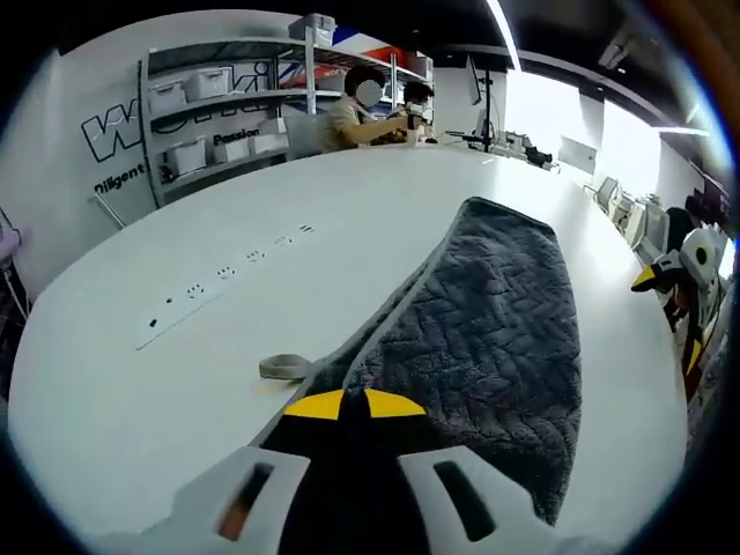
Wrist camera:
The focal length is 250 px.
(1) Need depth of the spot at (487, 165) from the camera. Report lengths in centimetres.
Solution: 85.3 cm
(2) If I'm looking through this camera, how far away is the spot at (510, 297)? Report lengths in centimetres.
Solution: 18.3 cm
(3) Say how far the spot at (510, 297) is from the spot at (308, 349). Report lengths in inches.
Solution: 6.7 in
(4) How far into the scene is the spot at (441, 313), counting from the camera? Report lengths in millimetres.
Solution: 177 mm
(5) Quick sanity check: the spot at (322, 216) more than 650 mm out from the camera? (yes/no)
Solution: no
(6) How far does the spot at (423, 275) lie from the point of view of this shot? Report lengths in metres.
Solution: 0.211 m
